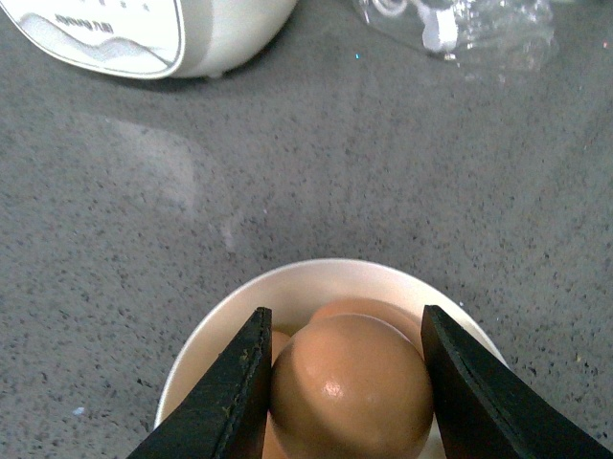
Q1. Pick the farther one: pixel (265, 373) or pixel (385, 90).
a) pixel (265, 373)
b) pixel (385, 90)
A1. b)

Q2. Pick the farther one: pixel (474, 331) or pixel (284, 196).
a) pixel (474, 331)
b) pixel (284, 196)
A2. b)

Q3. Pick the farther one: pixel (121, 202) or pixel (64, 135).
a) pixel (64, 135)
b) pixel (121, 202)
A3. a)

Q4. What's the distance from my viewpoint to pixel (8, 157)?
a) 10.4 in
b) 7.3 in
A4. a)

